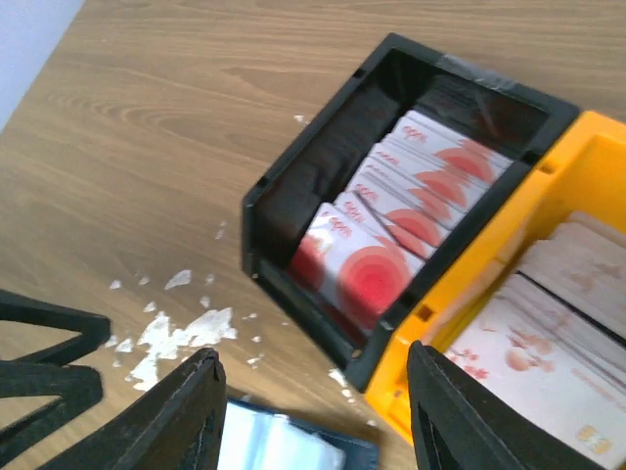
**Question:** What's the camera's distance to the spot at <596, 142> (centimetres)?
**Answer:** 17.5 centimetres.

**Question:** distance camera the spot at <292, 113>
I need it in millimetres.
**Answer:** 347 millimetres.

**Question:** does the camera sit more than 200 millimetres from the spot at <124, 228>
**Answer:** Yes.

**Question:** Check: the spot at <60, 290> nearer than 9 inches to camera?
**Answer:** No.

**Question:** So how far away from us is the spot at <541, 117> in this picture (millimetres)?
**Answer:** 194 millimetres.

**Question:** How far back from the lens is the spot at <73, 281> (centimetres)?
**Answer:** 37.7 centimetres.

